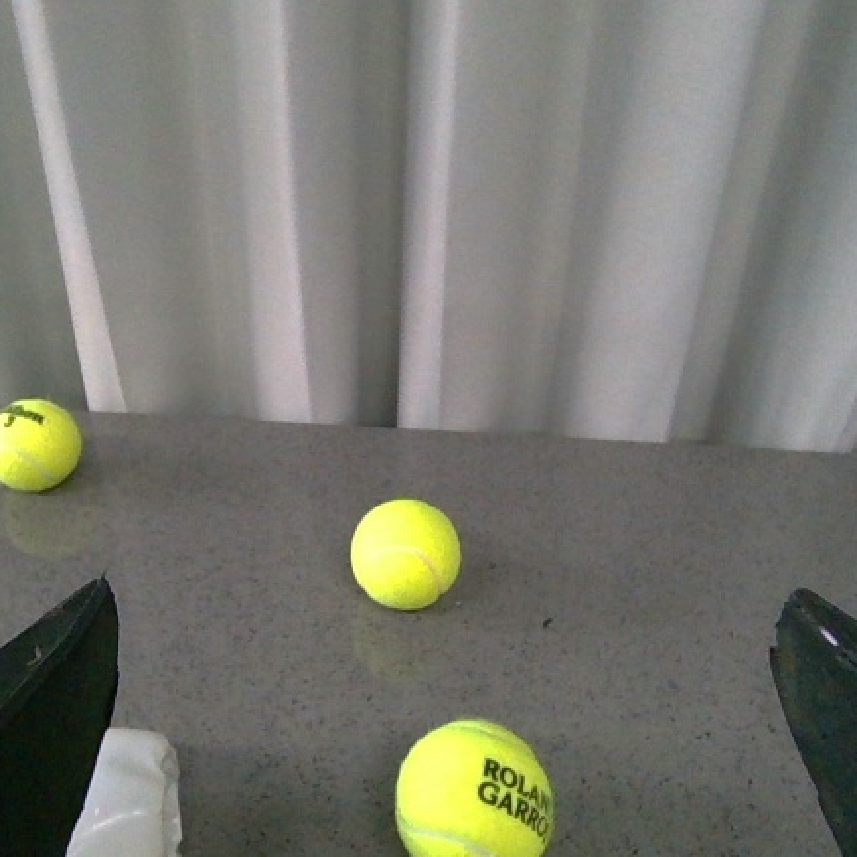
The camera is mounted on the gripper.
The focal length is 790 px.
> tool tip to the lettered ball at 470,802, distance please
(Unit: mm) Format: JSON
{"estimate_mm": 255}
